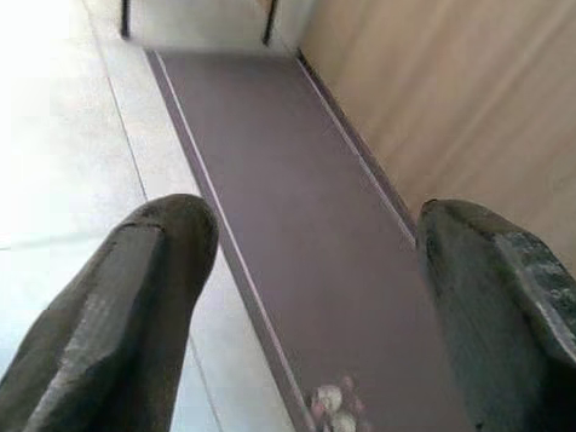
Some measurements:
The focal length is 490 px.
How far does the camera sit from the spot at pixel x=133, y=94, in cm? It's about 121.9 centimetres away.
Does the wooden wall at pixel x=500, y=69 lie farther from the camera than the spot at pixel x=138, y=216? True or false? true
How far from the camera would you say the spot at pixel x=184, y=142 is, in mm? Around 1158 millimetres.
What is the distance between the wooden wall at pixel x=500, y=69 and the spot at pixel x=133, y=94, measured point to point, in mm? Estimated: 846 millimetres.
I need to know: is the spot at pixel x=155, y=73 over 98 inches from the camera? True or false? false
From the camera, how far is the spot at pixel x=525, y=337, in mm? 63 millimetres.
